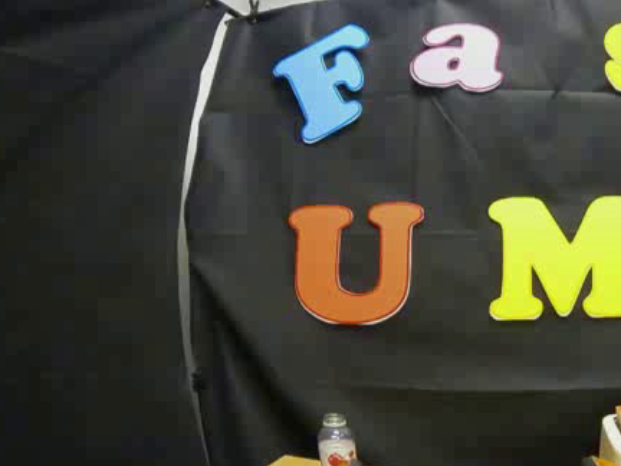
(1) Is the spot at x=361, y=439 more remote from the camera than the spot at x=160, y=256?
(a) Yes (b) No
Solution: (b) No
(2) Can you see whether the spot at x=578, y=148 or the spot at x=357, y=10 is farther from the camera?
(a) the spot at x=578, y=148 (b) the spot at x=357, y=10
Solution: (b) the spot at x=357, y=10
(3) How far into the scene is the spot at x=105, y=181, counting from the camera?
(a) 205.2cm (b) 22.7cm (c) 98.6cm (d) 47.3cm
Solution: (c) 98.6cm
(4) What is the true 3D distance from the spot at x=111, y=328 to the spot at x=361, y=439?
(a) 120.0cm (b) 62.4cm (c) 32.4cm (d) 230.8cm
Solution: (b) 62.4cm
